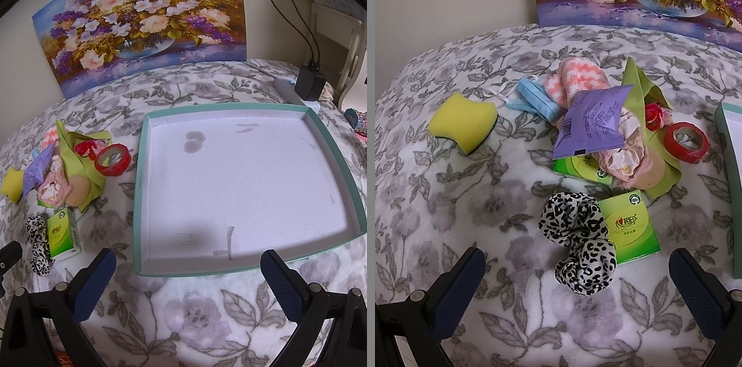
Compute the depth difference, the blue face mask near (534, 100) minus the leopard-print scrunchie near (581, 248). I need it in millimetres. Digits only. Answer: 94
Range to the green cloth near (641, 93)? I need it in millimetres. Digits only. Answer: 204
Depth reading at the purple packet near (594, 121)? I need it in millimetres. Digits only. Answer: 176
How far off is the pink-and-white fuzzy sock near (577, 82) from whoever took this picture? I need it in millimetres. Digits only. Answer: 238
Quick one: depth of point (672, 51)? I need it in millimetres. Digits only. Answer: 328
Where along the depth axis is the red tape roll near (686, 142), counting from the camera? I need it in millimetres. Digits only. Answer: 240
